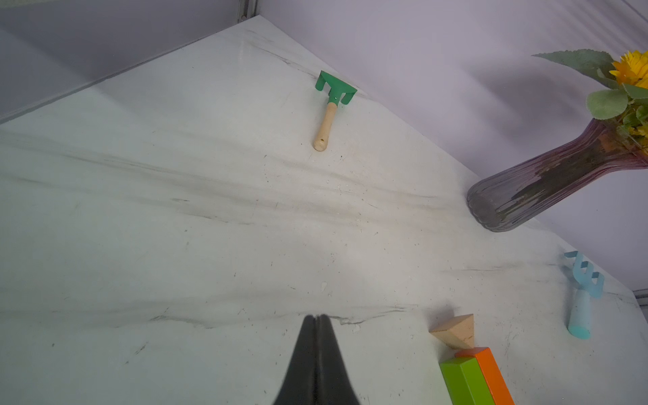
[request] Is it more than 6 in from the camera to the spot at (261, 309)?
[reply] yes
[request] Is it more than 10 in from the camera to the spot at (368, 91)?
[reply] yes
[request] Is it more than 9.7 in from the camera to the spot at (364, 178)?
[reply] yes
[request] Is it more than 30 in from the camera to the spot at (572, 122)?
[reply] no
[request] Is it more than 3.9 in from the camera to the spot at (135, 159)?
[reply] yes
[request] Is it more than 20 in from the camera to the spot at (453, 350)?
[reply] no
